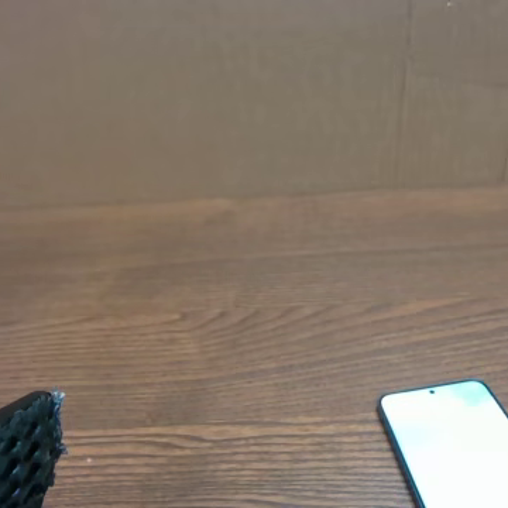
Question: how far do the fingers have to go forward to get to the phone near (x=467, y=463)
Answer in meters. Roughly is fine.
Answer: About 0.11 m

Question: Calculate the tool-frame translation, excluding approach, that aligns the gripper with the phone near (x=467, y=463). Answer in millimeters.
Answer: Right by 107 mm, down by 149 mm

